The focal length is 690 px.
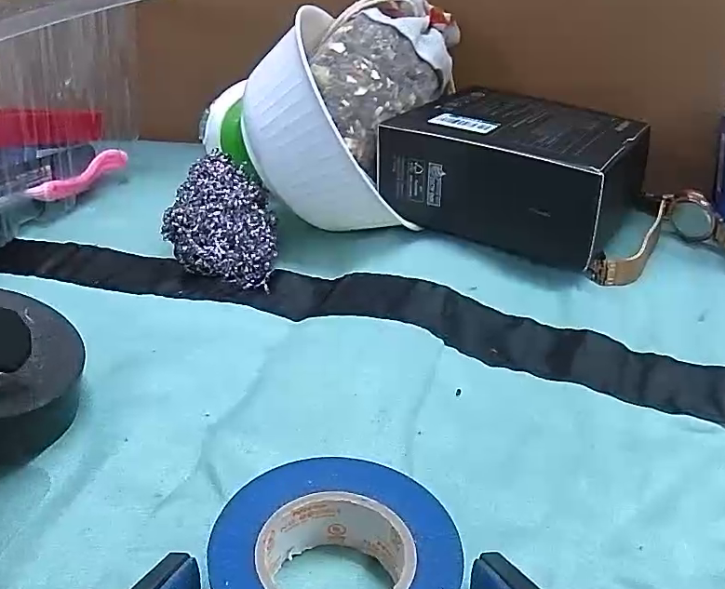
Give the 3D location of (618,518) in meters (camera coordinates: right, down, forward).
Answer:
(0.071, 0.060, 0.176)

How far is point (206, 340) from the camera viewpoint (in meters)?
0.254

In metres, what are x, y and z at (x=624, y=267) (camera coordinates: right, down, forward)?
(0.113, -0.014, 0.287)

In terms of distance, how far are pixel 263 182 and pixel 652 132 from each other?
20.5cm

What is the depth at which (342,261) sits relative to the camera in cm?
29.8

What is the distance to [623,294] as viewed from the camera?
0.280m

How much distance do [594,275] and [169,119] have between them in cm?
30.5

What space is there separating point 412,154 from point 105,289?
145 mm

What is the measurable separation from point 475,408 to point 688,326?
0.107 metres

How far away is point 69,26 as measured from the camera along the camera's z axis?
335 mm

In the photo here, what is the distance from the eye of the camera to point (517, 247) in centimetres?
29.0

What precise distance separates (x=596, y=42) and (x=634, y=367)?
0.187m

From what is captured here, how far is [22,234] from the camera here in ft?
1.150

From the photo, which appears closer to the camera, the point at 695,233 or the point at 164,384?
the point at 164,384

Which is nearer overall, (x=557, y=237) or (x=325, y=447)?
(x=325, y=447)

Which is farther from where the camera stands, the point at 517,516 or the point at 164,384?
the point at 164,384

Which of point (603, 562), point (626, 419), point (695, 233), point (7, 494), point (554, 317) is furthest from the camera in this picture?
point (695, 233)

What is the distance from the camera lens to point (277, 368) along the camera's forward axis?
9.27 inches

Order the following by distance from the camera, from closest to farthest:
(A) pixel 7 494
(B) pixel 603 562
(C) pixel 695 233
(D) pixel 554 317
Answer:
(B) pixel 603 562 → (A) pixel 7 494 → (D) pixel 554 317 → (C) pixel 695 233

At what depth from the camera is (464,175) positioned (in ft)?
0.946

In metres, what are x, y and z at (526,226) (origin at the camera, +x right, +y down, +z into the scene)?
(0.067, -0.029, 0.282)

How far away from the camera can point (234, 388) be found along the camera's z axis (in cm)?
22.9

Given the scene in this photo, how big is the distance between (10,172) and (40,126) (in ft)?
0.105
